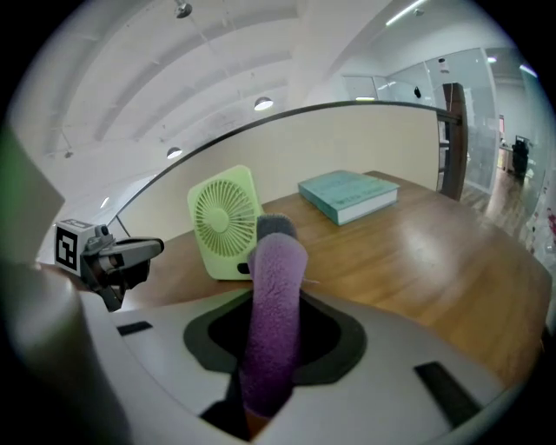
I want to know how far the surface at [382, 238] is from the camera. [cm]
=> That's 17 cm.
How far does the camera sit from the small light-green fan @ [228, 225] in cm?
=> About 18 cm.
Estimate the camera's range to the teal book @ [349, 195]. [cm]
=> About 24 cm from the camera.
The small light-green fan @ [228, 225] is how far from the purple cloth @ [276, 322] in cm?
=> About 14 cm, straight-line.
Range to the purple cloth @ [276, 322] in cm?
=> Around 7 cm.
What's nearer the camera in this picture, the surface at [235, 119] or the surface at [350, 325]?
=> the surface at [350, 325]
